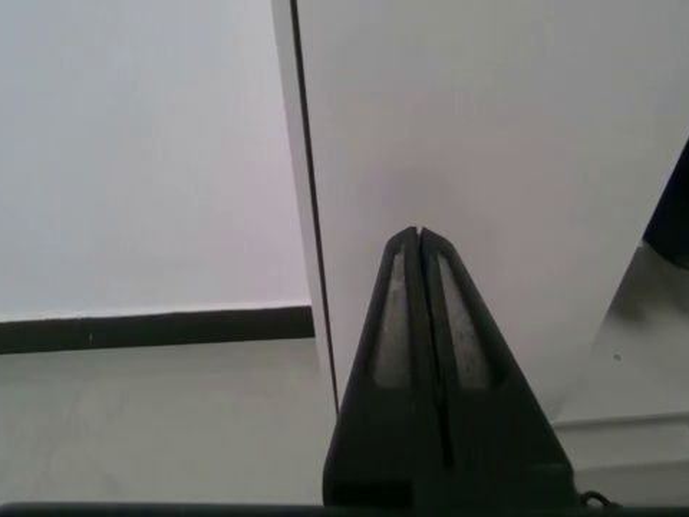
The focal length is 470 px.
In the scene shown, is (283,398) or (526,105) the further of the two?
(283,398)

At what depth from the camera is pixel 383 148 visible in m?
0.283

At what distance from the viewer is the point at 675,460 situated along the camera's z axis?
612mm

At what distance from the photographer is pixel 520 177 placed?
11.87 inches

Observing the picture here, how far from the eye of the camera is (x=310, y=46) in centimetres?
24.2

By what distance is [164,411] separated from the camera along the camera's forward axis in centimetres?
72.8

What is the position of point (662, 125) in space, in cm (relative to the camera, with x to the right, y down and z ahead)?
(20.1, -8.4, 28.2)

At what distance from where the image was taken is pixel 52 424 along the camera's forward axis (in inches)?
28.62

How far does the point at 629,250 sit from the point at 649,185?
0.060 m

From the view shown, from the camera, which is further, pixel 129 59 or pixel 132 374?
pixel 132 374

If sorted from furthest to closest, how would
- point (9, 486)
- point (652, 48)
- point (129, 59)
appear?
point (9, 486)
point (129, 59)
point (652, 48)

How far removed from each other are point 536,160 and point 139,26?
0.436 m

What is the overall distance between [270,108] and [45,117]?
0.259 meters

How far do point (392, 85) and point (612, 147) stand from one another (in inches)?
5.95

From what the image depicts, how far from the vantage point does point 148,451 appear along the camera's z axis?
68.6cm

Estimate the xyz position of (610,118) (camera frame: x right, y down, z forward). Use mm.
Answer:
(164, -86, 277)

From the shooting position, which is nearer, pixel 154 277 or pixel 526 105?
pixel 526 105

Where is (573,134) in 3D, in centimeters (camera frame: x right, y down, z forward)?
(14.3, -7.8, 28.3)

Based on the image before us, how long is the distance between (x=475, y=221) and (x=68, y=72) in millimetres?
482

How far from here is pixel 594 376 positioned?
1.847 feet

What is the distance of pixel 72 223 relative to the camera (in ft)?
2.186

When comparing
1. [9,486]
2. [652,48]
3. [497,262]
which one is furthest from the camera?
[9,486]

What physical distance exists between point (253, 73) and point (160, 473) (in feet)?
1.774
